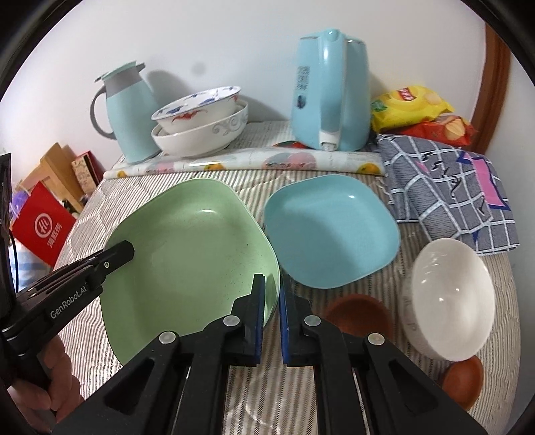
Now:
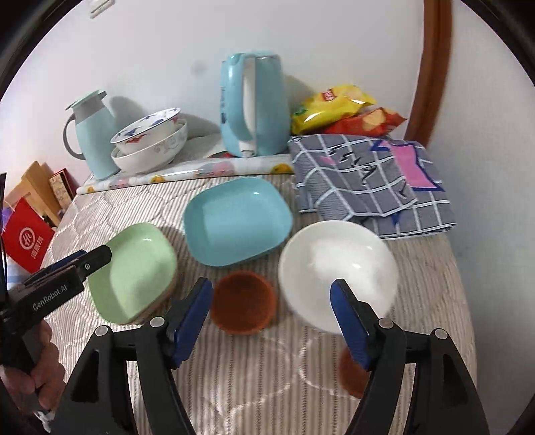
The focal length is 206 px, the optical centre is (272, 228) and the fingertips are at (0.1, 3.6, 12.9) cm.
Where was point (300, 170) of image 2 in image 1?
[397, 174]
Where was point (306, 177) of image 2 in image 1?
[408, 184]
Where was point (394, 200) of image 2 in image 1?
[476, 216]
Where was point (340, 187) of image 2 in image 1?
[443, 200]
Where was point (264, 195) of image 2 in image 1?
[360, 199]
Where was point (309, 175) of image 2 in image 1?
[412, 182]
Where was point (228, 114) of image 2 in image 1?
[312, 98]
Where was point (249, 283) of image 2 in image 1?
[364, 309]
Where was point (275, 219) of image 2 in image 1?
[378, 229]
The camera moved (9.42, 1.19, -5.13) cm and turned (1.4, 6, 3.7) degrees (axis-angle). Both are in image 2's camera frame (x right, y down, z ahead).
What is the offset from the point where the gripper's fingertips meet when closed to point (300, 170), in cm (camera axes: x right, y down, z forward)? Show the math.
Match in image 1: (397, 174)
Lens distortion: too large to triangulate
Depth by eye ≈ 29.5 cm
Right of the camera ≈ 4.1 cm
Down from the camera ≈ -8.6 cm
From the fingertips = (right, down, depth) − fingertips = (4.1, -8.6, 29.5) − (0.1, 3.6, 12.9) = (4.0, -12.2, 16.6) cm
Between the fingers? no
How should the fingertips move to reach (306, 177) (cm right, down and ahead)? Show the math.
Match in image 1: (408, 184)
Lens distortion: too large to triangulate
Depth by eye ≈ 27.9 cm
Right of the camera ≈ 4.7 cm
Down from the camera ≈ -7.2 cm
From the fingertips = (right, down, depth) − fingertips = (4.7, -7.2, 27.9) − (0.1, 3.6, 12.9) = (4.6, -10.8, 15.0) cm
Between the fingers? no
